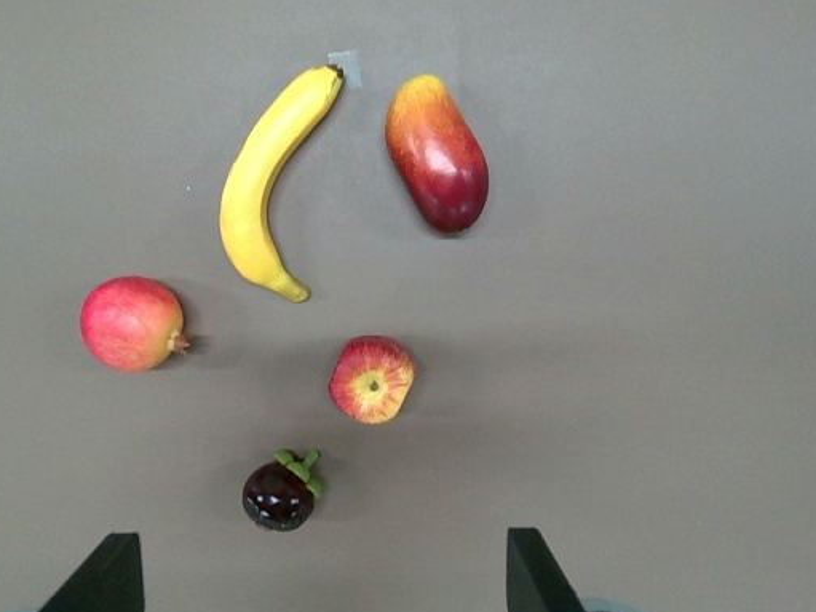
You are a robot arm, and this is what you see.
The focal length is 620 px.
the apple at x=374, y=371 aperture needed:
6.0 centimetres.
